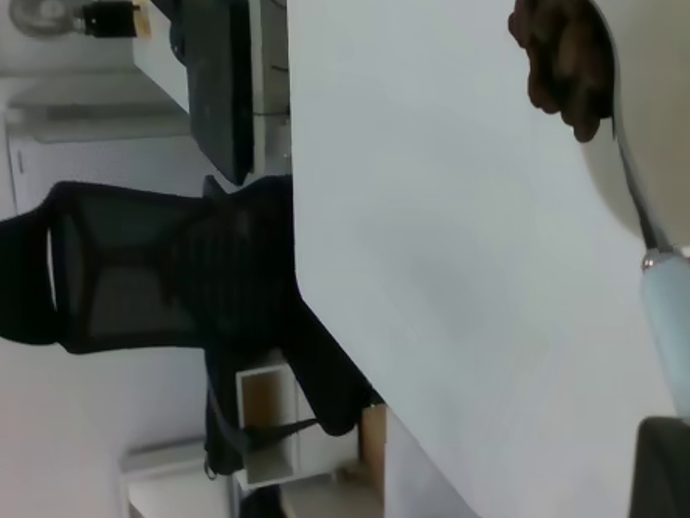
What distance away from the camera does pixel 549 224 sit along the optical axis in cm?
43.0

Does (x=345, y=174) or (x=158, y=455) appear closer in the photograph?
(x=345, y=174)

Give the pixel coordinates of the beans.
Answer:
(562, 58)

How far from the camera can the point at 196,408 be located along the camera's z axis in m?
2.812

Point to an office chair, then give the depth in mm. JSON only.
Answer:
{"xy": [129, 284], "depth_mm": 1967}

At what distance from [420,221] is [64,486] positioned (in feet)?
7.863

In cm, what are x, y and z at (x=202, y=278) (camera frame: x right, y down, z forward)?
(-29.9, 4.0, 198.5)

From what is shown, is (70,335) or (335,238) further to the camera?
(70,335)

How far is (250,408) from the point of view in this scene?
2180 mm

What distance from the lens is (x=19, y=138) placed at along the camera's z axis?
7.792 ft

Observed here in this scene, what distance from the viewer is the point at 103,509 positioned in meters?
2.787

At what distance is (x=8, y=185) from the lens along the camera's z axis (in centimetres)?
244.1

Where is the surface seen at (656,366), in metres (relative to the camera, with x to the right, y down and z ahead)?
(0.122, 0.042, 0.370)

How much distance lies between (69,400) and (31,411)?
9.8 cm

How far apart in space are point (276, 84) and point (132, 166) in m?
1.365

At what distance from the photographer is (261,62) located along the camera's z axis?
1188mm

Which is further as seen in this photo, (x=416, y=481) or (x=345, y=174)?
(x=416, y=481)

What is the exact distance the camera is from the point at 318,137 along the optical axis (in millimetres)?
743

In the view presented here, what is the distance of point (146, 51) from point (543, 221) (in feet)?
5.647
